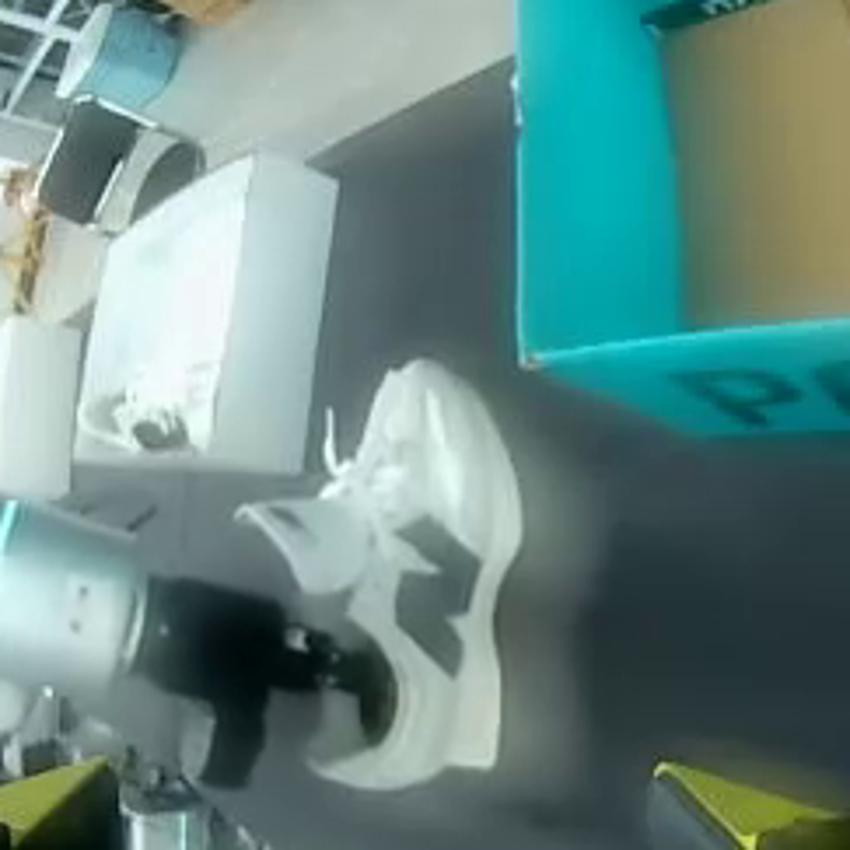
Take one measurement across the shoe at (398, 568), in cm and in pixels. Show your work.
Real size ≈ 22.4 cm
Opposite edges: (360, 440), (458, 765)
Size in pixels = √((458 - 360)² + (765 - 440)²) = 339 px
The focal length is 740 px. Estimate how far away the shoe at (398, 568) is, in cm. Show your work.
Depth = focal length × real size / size in pixels = 740 × 22.4 / 339 = 48.9 cm
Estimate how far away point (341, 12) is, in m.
2.155
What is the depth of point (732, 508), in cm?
37.1
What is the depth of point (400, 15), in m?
1.916
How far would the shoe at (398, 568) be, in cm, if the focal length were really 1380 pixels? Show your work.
Depth = focal length × real size / size in pixels = 1380 × 22.4 / 339 = 91.2 cm
